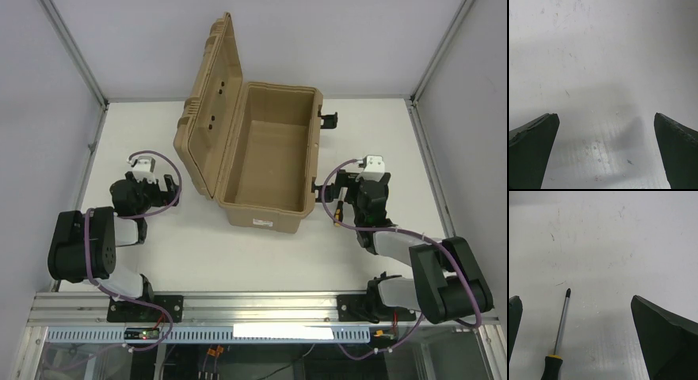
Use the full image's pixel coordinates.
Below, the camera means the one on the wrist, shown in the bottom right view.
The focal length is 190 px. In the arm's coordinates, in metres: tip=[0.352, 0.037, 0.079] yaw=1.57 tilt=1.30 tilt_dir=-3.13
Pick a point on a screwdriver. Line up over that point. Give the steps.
Screwdriver: at (560, 323)
Spot straight below the gripper: (580, 317)
Gap right in the image ≈ -0.021 m
Gap up in the image ≈ -0.007 m
Image right, in the arm's axes = (cos(yaw), sin(yaw)) = (cos(1.57), sin(1.57)) = (0.001, 1.000)
Image up, in the arm's axes = (-sin(yaw), cos(yaw)) = (-1.000, 0.001)
Move = gap right · image right + gap up · image up = -0.021 · (0.001, 1.000) + (-0.007) · (-1.000, 0.001) = (0.007, -0.021) m
New position = tip + move = (0.352, 0.037) + (0.007, -0.021) = (0.359, 0.016) m
Length of the move = √(0.007² + (-0.021)²) = 0.022 m
Lined up before moving (within 0.02 m)? 0.022 ≥ 0.02, so no
